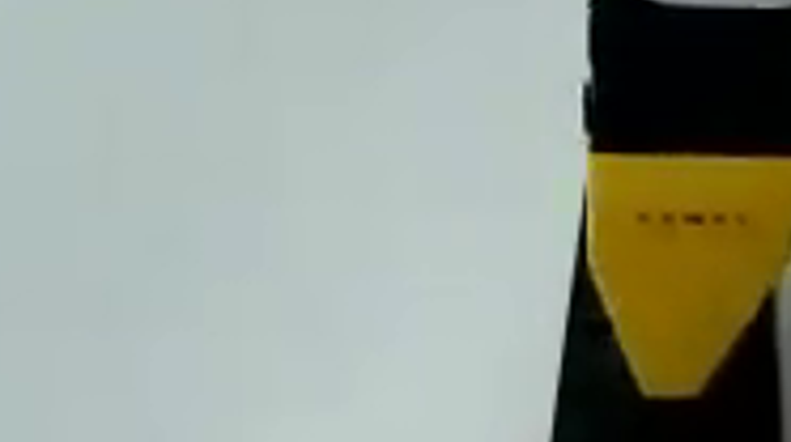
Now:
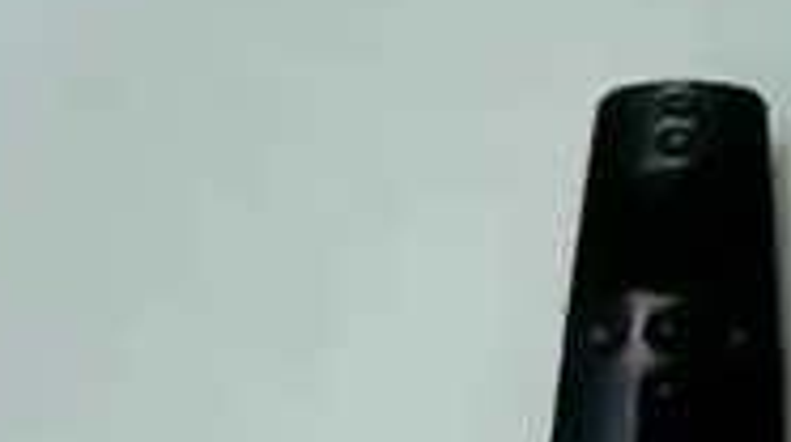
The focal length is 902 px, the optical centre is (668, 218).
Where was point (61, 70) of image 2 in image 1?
[50, 95]
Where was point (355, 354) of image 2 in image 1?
[348, 368]
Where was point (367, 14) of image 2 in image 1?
[354, 43]
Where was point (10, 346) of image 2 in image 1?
[3, 362]
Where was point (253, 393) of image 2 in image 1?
[248, 405]
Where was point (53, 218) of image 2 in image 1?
[44, 238]
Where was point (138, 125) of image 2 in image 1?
[128, 148]
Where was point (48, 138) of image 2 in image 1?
[38, 160]
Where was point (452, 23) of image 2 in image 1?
[437, 52]
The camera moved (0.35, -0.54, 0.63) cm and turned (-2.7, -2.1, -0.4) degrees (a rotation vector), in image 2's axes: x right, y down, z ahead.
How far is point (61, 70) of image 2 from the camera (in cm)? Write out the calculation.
Match in image 1: (50, 95)
Lens distortion: too large to triangulate
Depth ≈ 23.9 cm
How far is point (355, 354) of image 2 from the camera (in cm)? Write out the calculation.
Match in image 1: (348, 368)
Lens distortion: too large to triangulate
Depth ≈ 16.5 cm
